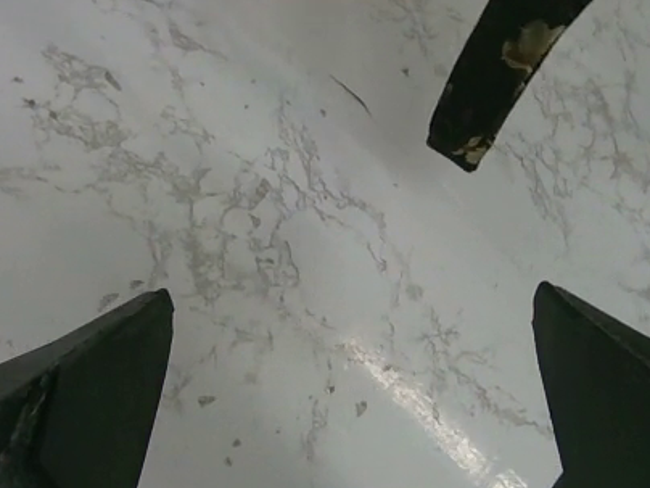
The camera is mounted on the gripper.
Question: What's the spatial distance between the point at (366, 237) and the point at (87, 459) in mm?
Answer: 375

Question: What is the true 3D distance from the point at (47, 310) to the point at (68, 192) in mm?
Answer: 81

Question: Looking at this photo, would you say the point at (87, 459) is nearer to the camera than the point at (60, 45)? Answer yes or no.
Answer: yes

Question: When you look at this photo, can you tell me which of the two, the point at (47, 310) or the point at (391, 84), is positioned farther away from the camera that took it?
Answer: point at (391, 84)

